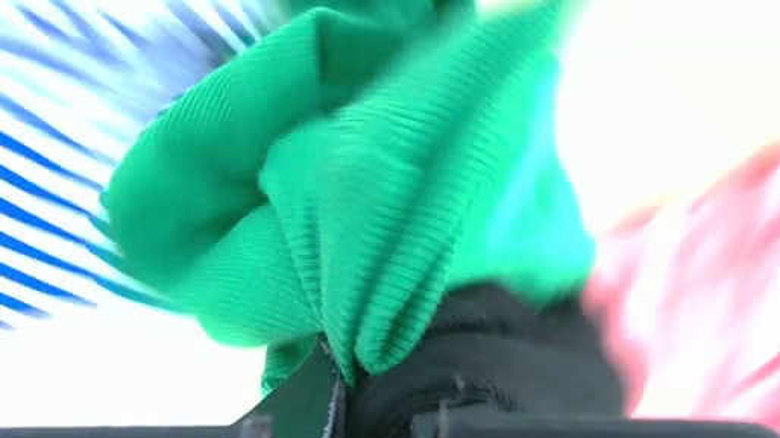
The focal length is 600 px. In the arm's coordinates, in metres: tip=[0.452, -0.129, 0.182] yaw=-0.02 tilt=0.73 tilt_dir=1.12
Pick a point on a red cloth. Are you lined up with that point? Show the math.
Red cloth: at (754, 325)
Going straight down, the gripper lands at: (260, 210)
Offset right in the image ≈ 0.390 m
Offset up in the image ≈ -0.116 m
Image right, in the arm's axes = (cos(yaw), sin(yaw)) = (cos(-0.02), sin(-0.02)) = (1.000, -0.020)
Image up, in the arm's axes = (-sin(yaw), cos(yaw)) = (0.020, 1.000)
Move = offset right * image right + offset up * image up = 0.390 * (1.000, -0.020) + (-0.116) * (0.020, 1.000) = (0.388, -0.124) m
Target = tip + move = (0.452, -0.129) + (0.388, -0.124) = (0.840, -0.253) m
Length of the move = sqrt(0.388^2 + (-0.124)^2) = 0.407 m
Lined up (within 0.02 m)? 0.407 >= 0.02, so no
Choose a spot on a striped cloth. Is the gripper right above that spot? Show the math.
Striped cloth: at (2, 105)
Going straight down, the gripper lands at: (260, 210)
Offset right in the image ≈ -0.109 m
Offset up in the image ≈ 0.053 m
Image right, in the arm's axes = (cos(yaw), sin(yaw)) = (cos(-0.02), sin(-0.02)) = (1.000, -0.020)
Image up, in the arm's axes = (-sin(yaw), cos(yaw)) = (0.020, 1.000)
Move = offset right * image right + offset up * image up = -0.109 * (1.000, -0.020) + 0.053 * (0.020, 1.000) = (-0.108, 0.055) m
Target = tip + move = (0.452, -0.129) + (-0.108, 0.055) = (0.344, -0.074) m
Length of the move = sqrt((-0.108)^2 + 0.055^2) = 0.121 m
Lined up (within 0.02 m)? 0.121 >= 0.02, so no
